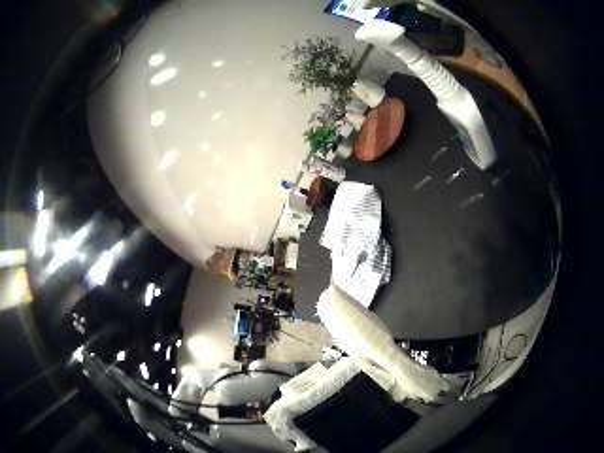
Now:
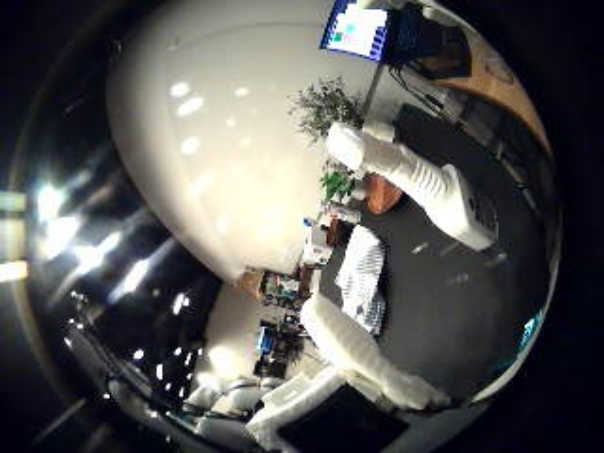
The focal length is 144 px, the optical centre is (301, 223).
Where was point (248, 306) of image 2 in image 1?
[220, 290]
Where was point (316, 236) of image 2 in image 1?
[295, 200]
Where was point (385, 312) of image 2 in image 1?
[393, 256]
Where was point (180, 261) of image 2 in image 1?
[149, 249]
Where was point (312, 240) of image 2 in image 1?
[290, 205]
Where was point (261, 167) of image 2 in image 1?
[236, 127]
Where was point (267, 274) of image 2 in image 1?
[238, 253]
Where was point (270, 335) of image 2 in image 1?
[246, 317]
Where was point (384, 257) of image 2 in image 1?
[380, 202]
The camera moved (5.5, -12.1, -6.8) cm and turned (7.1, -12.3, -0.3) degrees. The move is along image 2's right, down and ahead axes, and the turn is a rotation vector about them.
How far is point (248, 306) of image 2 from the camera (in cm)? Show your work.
Match in image 1: (220, 290)
Lens distortion: too large to triangulate
Estimated depth ≈ 498.3 cm
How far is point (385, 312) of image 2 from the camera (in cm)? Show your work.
Match in image 1: (393, 256)
Lens distortion: too large to triangulate
Estimated depth ≈ 31.2 cm
